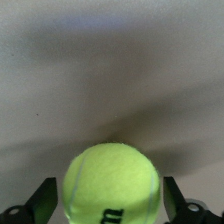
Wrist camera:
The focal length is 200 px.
Input: The tennis ball at pixel column 110, row 186, left or right of the fingertips, and how much?
Output: Estimate: 3 mm to the right.
